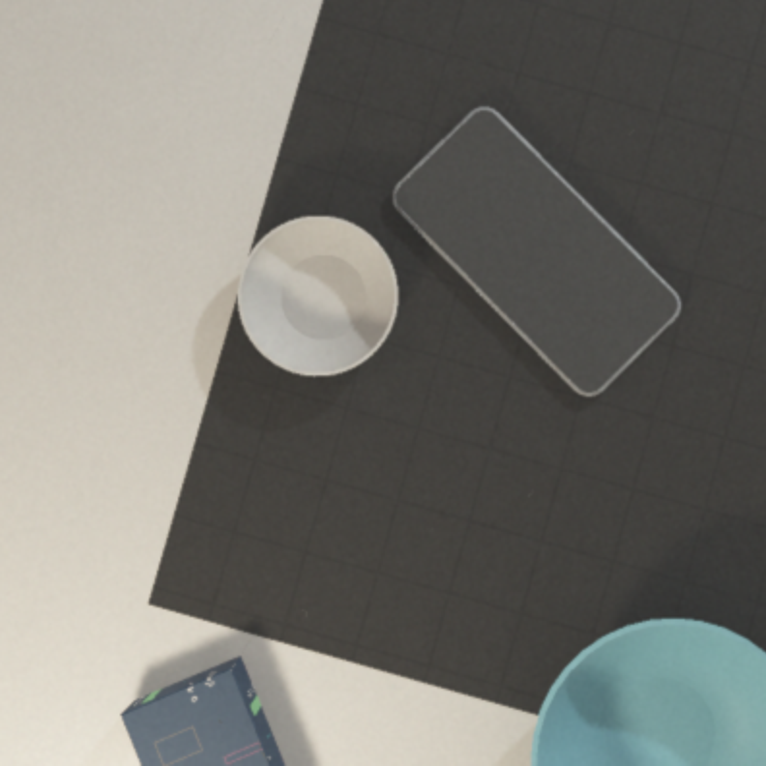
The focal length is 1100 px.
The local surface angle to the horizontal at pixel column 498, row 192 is 0 degrees.
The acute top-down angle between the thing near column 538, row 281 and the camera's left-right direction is 45 degrees.
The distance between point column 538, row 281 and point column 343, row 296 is 10.8 centimetres.
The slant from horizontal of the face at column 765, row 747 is 50 degrees.
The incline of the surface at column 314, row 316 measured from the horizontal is 0 degrees.
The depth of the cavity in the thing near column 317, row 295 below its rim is 2.2 centimetres.
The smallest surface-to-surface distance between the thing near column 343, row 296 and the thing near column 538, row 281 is 2.3 centimetres.
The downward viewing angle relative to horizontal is 84 degrees.
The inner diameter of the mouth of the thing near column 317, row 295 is 8.2 centimetres.
